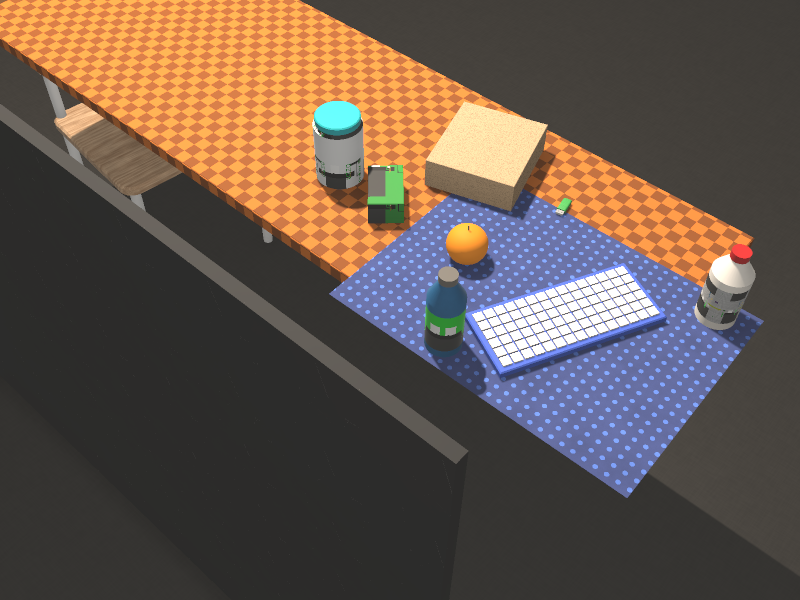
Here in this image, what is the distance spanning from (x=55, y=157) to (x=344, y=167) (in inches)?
22.20

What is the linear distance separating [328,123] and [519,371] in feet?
1.79

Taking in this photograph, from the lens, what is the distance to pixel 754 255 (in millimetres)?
2843

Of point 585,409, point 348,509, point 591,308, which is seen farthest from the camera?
point 591,308

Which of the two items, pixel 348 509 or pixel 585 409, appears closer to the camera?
pixel 348 509

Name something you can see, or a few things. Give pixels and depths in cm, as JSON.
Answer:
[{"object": "box", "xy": [385, 194], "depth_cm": 158.5}, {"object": "bottle", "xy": [725, 289], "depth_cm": 138.6}]

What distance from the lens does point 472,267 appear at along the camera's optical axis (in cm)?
153.8

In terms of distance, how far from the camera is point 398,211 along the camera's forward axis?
1583mm

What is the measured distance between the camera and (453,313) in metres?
1.33

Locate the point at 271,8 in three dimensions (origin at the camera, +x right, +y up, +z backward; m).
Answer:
(-0.293, 0.665, -2.055)

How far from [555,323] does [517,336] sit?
6.8 cm

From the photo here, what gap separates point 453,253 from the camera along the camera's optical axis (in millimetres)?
1508

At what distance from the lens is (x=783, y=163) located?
10.280ft

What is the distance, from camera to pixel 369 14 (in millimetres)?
3715

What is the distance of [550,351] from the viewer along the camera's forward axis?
140.4cm

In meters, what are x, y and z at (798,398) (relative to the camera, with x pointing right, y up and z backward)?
(1.100, -0.272, -2.488)

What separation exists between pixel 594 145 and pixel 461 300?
2.02 m

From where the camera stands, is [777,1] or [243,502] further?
[777,1]
